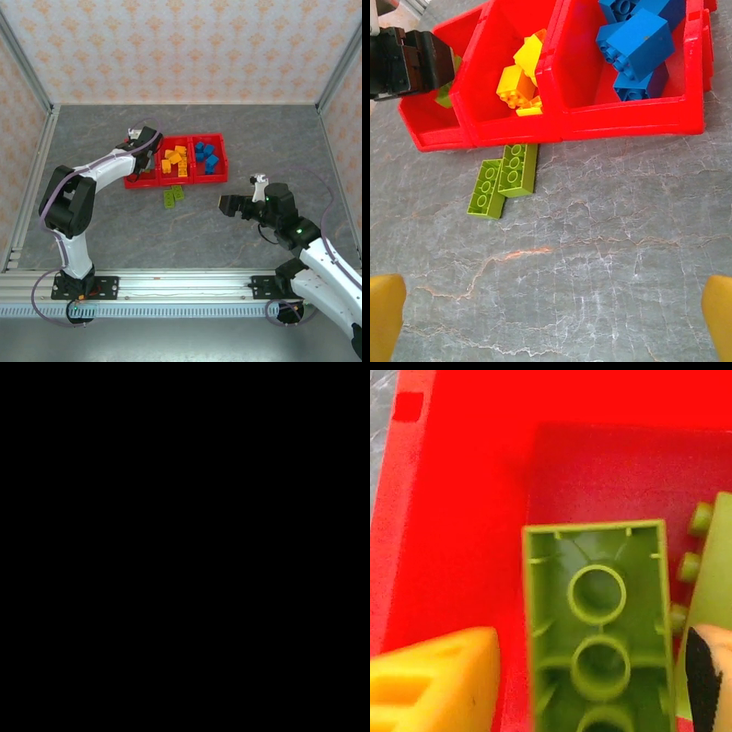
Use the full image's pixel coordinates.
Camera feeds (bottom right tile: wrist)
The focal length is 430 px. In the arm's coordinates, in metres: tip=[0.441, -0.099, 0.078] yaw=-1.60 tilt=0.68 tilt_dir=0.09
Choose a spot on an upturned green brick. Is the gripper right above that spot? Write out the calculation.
Upturned green brick: pixel (595, 589)
Going straight down, the gripper lands at: (587, 650)
Offset right in the image ~ 0.003 m
Offset up in the image ~ 0.013 m
Image right, in the arm's axes = (cos(yaw), sin(yaw)) = (cos(-1.60), sin(-1.60)) = (-0.029, -1.000)
Image up, in the arm's axes = (-sin(yaw), cos(yaw)) = (1.000, -0.029)
Move = offset right * image right + offset up * image up = 0.003 * (-0.029, -1.000) + 0.013 * (1.000, -0.029) = (0.013, -0.003) m
Goal = tip + move = (0.441, -0.099) + (0.013, -0.003) = (0.454, -0.102) m
Distance to move = sqrt(0.013**2 + (-0.003)**2) = 0.013 m
Lined up (within 0.02 m)? 0.013 < 0.02, so yes
